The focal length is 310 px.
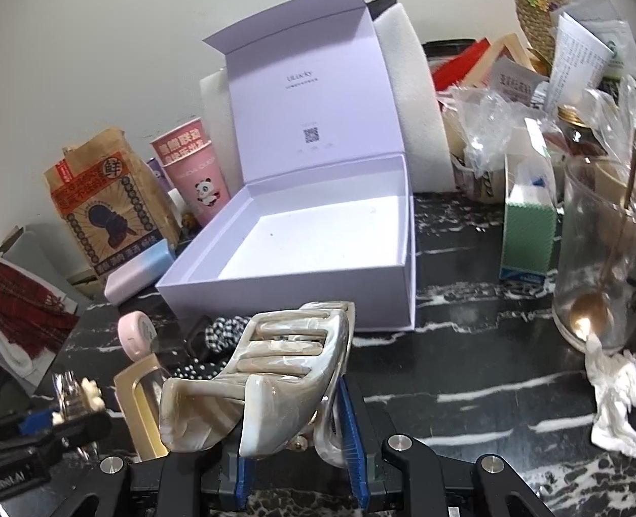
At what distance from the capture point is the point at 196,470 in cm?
5.6

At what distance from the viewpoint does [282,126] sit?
0.399 metres

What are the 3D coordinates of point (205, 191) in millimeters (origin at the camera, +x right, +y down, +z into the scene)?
(-171, -107, 452)

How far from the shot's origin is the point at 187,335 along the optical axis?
0.227 metres

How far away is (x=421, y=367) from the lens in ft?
0.621

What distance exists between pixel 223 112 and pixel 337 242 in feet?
0.929

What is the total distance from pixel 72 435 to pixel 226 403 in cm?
13.8

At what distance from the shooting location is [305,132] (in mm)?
390

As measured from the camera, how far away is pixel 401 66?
321 millimetres

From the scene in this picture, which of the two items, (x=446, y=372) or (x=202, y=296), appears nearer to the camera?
(x=446, y=372)

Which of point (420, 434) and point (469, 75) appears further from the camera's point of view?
point (469, 75)

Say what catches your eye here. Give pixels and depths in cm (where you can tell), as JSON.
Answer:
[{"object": "glass", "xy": [616, 257]}, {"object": "open lilac box", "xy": [308, 249], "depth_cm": 34.5}, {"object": "crumpled tissue", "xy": [618, 401]}]

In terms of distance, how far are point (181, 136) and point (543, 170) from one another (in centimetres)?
43.3

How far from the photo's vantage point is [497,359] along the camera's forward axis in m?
0.174

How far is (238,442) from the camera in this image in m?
0.069

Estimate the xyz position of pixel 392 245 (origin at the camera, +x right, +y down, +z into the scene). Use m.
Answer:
(0.074, -0.014, 0.306)

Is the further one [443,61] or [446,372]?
[443,61]

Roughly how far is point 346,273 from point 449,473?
0.491ft
